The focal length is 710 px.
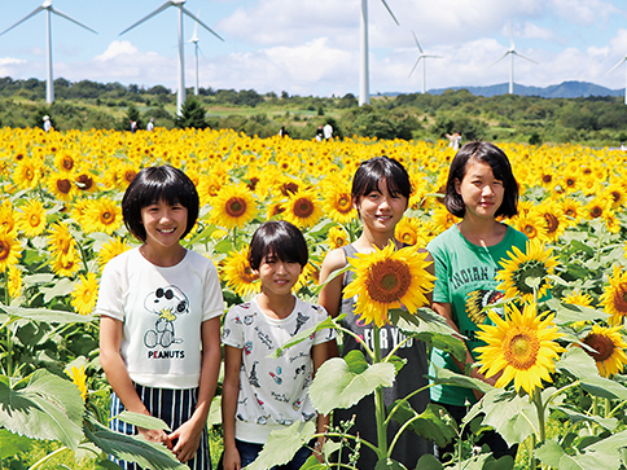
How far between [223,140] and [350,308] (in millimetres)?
12436

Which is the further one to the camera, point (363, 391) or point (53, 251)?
point (53, 251)

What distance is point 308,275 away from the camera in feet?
14.4

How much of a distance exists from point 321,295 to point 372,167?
67cm

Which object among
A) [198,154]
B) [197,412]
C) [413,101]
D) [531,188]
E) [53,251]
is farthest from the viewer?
[413,101]

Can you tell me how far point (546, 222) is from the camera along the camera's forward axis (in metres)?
4.68

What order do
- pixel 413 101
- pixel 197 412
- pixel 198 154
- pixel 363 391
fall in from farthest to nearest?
pixel 413 101
pixel 198 154
pixel 197 412
pixel 363 391

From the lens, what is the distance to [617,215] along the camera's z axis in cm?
767

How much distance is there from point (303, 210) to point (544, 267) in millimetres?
2877

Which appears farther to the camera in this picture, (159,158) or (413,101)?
(413,101)

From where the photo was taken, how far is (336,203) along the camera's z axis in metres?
5.34

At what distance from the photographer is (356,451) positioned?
251 cm

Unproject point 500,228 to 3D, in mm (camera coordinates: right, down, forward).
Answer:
(981, -34, 3668)

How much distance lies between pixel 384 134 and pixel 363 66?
403 cm

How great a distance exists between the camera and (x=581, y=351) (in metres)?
2.31

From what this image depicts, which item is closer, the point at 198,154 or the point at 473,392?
the point at 473,392

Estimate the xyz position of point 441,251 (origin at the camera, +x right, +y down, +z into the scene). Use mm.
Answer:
(654, 86, 3602)

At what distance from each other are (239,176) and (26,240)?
3.68 metres

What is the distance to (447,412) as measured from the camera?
337 centimetres

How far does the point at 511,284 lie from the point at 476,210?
0.77 meters

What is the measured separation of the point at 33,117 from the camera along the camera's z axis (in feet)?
115

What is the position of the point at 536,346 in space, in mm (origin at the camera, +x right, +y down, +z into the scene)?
(722, 360, 2254)

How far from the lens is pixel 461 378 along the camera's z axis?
2.41 m
